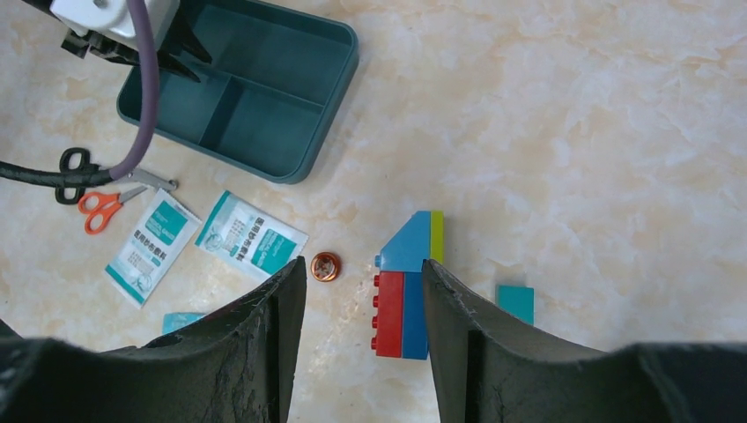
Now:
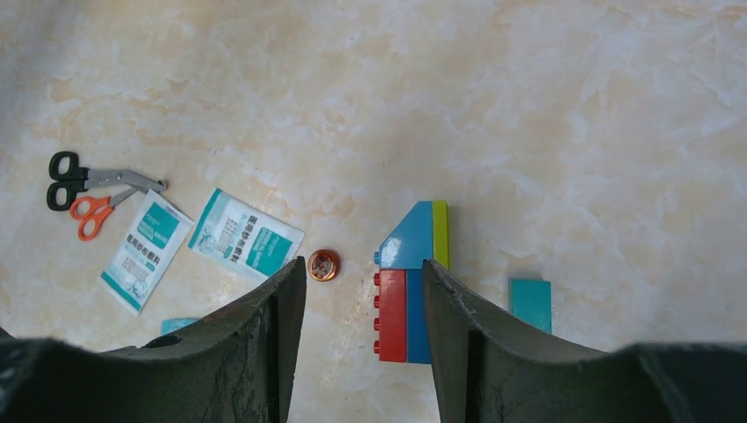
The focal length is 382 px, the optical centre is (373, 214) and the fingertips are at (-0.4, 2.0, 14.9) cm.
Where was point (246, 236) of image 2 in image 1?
[252, 236]
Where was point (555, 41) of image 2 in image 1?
[543, 75]
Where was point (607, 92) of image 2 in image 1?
[587, 123]
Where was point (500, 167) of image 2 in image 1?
[492, 184]
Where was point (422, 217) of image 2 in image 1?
[420, 225]
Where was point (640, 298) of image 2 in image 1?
[612, 306]
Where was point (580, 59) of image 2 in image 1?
[565, 92]
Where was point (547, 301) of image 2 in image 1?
[530, 306]
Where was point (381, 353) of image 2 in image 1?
[378, 349]
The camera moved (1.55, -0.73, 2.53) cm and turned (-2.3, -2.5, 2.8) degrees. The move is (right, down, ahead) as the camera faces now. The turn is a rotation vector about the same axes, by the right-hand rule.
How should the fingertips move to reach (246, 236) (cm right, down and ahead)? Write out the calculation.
Same point in image 1: (252, 236)
Lens distortion: small
With the camera's turn undone = (252, 236) rotated by (2.3, 2.5, -2.8) degrees = (271, 226)
Disparity in x = 271 - 246 = 25 px
Pixels from centre = 271 - 373 = -102 px
Depth = (focal length × move right - pixels from centre × move ahead) / disparity = (382 × 1.55 - (-102) × 2.53) / 25 = (592.1 - (-258.06)) / 25 = 850.16 / 25 = 34.0 cm
Right of the camera = (x - centre x) × depth / focal length = (246 - 373) × 34.0 / 382 = -11.3 cm
Down from the camera = (y - centre y) × depth / focal length = (236 - 214) × 34.0 / 382 = 2.0 cm
From the fingertips = (right, down, depth) - fingertips = (-11.3, 2.0, 34.0) - (-0.4, 2.0, 14.9) = (-10.9, 0.0, 19.1) cm
Would closing now pinch that exact spot? no
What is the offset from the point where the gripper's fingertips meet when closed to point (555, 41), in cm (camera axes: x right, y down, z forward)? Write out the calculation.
Same point in image 1: (543, 75)
Lens distortion: small
With the camera's turn undone = (543, 75) rotated by (2.3, 2.5, -2.8) degrees = (559, 45)
Disparity in x = 559 - 555 = 4 px, too small to triangulate
Depth ≈ 29.1 cm
Right of the camera ≈ 14.0 cm
Down from the camera ≈ -13.3 cm
From the fingertips = (right, down, depth) - fingertips = (14.0, -13.3, 29.1) - (-0.4, 2.0, 14.9) = (14.4, -15.3, 14.2) cm
Would closing now pinch that exact spot? no
